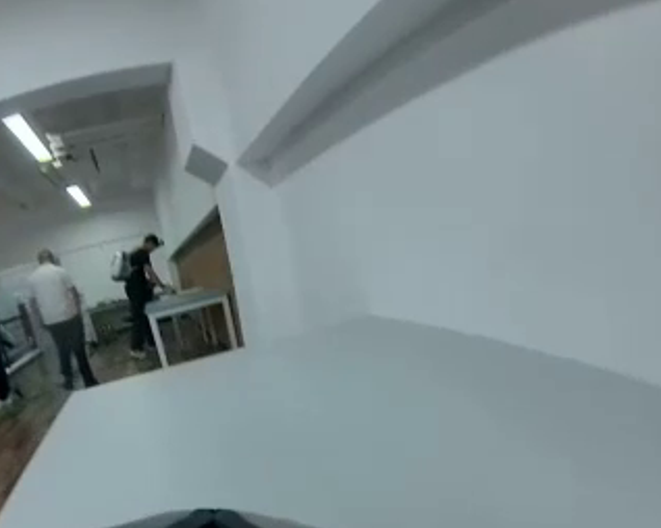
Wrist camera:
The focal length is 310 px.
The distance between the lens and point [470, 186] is 0.762 m.
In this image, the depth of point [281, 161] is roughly 1.533 m.
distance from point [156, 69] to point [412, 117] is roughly 1.422 m
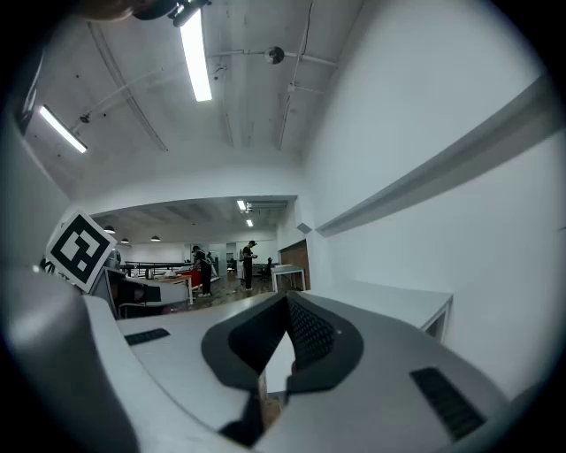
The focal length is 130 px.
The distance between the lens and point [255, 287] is 4.569 m.
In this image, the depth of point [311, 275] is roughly 2.176 m.
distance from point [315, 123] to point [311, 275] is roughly 2.442 m
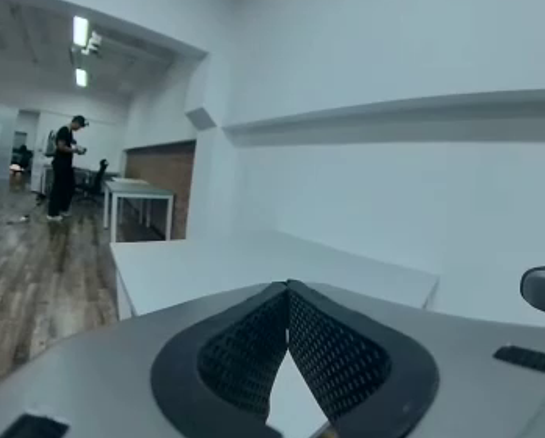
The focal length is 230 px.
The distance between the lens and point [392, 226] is 1.037 m.
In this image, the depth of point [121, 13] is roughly 1.119 m.
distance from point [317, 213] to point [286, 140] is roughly 0.536 m
